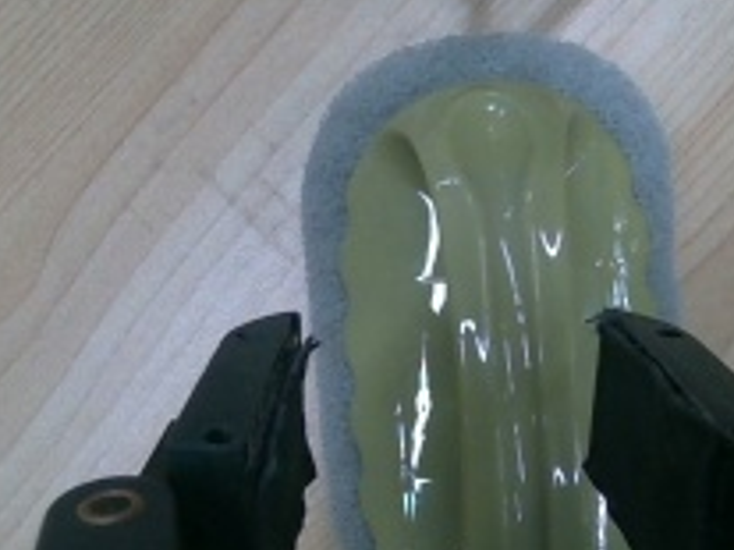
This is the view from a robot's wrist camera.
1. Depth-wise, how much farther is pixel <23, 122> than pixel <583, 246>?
About 4.6 cm.
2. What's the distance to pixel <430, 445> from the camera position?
About 14.8 cm.
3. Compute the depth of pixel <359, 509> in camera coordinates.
About 15.8 cm.
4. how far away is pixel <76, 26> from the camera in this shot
About 19.6 cm.
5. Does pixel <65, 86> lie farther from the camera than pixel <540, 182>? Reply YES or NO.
YES.
